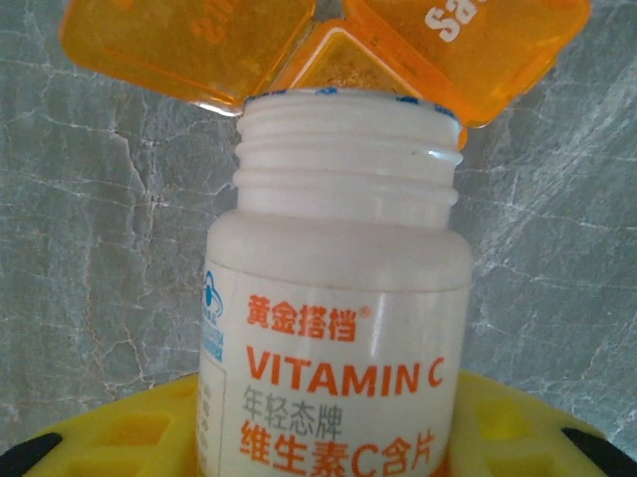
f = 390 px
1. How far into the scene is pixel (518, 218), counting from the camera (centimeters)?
10.9 cm
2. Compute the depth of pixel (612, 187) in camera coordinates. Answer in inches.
4.0 in
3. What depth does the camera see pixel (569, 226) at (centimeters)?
10.8 cm
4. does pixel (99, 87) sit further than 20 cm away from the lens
no
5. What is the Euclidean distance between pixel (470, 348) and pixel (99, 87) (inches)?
5.4 in
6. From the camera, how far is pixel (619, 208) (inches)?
4.1 in
